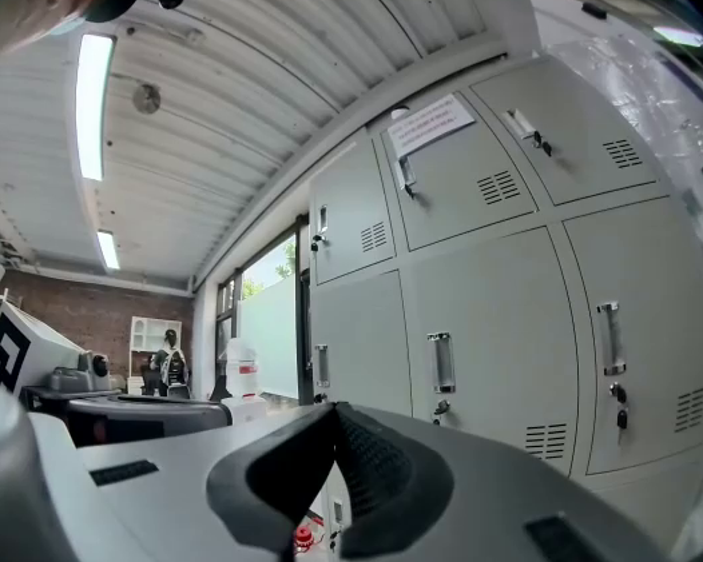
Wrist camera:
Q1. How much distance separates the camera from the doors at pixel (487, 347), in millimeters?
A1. 289 mm

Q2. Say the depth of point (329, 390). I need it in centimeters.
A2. 44.8 cm

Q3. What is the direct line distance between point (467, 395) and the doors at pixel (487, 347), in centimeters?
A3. 8.8 cm

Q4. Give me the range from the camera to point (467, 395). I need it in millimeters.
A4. 285 mm

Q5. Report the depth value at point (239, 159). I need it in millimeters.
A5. 1590 mm

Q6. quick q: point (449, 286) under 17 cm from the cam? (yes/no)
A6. no

